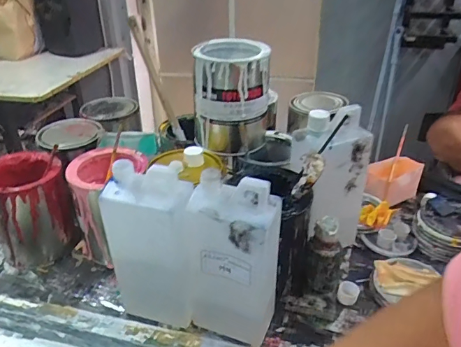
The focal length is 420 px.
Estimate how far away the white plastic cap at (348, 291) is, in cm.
58.6
